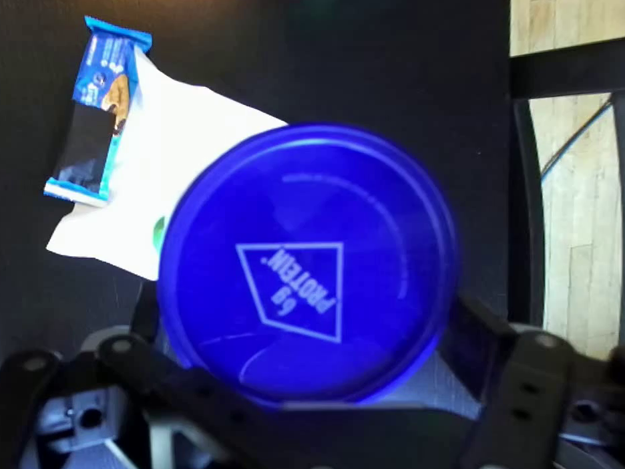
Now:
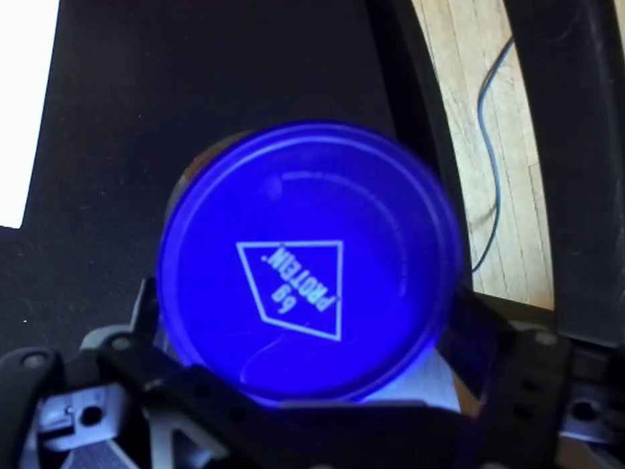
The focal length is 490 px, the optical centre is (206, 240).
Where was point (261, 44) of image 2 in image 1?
hidden
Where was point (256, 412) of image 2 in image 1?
on the gripper
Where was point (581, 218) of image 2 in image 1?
out of view
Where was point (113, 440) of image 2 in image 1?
on the gripper
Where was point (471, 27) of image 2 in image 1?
[545, 112]
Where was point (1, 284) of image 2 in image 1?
hidden
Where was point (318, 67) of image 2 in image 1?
[462, 220]
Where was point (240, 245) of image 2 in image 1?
moved
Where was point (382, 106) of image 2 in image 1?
[503, 255]
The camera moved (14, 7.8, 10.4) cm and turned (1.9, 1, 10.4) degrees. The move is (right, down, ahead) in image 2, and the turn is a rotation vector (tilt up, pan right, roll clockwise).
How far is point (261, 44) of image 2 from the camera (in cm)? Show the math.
In image 1: hidden, so can't triangulate
Depth: about 33.8 cm
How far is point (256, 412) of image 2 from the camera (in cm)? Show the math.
In image 1: it moves with the camera, so can't triangulate
Depth: about 8.6 cm
